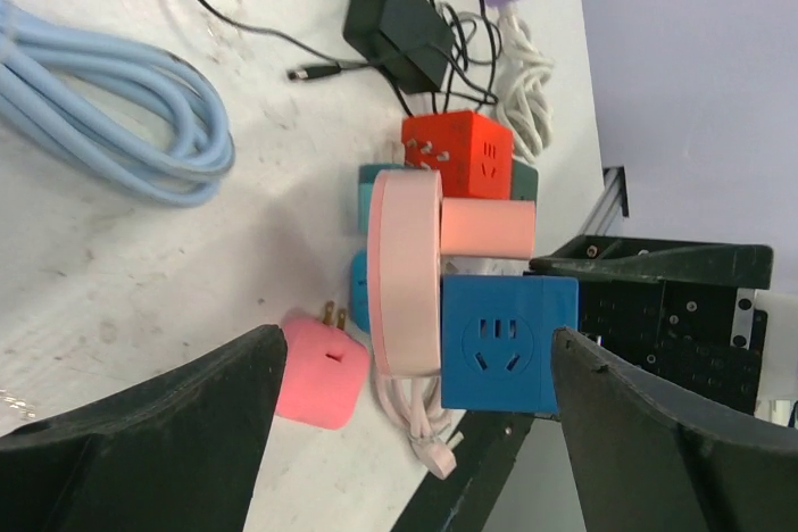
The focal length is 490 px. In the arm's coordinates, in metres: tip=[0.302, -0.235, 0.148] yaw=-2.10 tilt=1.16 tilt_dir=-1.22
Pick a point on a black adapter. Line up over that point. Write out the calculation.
Black adapter: at (401, 40)
Where the gripper would land: (176, 295)
Error right in the picture ≈ 0.127 m
Error up in the picture ≈ 0.146 m
Picture right, in the arm's axes = (cos(yaw), sin(yaw)) = (cos(-2.10), sin(-2.10)) = (-0.505, -0.863)
Picture up, in the arm's axes = (-sin(yaw), cos(yaw)) = (0.863, -0.505)
Move = error right × picture right + error up × picture up = 0.127 × (-0.505, -0.863) + 0.146 × (0.863, -0.505) = (0.062, -0.183) m
Goal = tip + move = (0.302, -0.235) + (0.062, -0.183) = (0.364, -0.418) m
Distance to move = √(0.062² + (-0.183)²) = 0.193 m
Lined up to begin with (within 0.02 m)? 0.193 ≥ 0.02, so no
